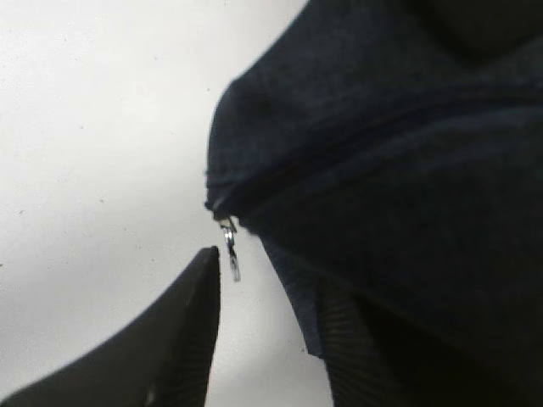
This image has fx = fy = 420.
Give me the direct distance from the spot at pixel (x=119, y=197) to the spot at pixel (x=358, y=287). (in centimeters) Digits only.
15.1
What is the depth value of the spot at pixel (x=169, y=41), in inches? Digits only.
9.6
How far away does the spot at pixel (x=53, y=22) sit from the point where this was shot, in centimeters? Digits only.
24.9
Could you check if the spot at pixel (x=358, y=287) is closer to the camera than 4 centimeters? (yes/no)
no
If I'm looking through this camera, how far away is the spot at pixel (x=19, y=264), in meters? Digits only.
0.196
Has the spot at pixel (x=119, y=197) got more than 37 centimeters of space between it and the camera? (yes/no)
no
